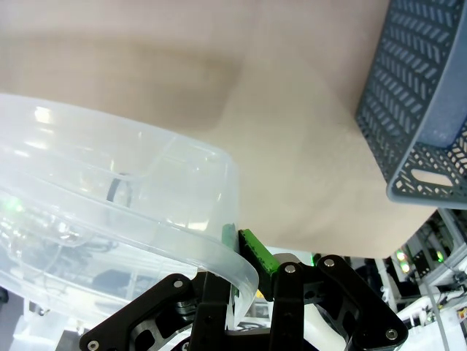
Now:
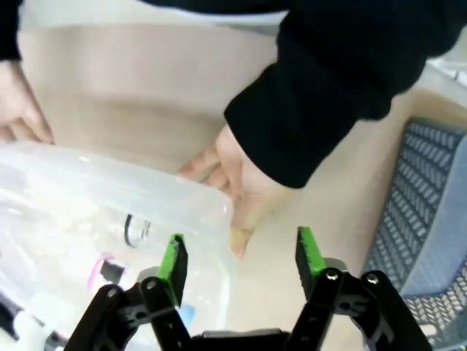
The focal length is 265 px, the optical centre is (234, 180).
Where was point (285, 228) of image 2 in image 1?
[274, 13]
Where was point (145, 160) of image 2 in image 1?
out of view
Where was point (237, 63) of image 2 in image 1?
out of view
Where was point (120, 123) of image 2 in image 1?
out of view
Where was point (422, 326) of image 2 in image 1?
[436, 175]
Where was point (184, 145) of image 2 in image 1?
out of view
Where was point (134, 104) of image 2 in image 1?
out of view
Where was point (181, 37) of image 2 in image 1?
out of view
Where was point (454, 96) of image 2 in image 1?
out of view
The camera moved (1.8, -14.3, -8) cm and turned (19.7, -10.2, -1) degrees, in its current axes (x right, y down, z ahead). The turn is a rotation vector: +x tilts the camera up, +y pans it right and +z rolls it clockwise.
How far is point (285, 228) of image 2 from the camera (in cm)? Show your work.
Same point in image 1: (274, 13)
Lens distortion: too large to triangulate
Estimated depth: about 33.6 cm
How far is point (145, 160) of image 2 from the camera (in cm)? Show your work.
Same point in image 1: out of view, so can't triangulate
Estimated depth: about 33.1 cm
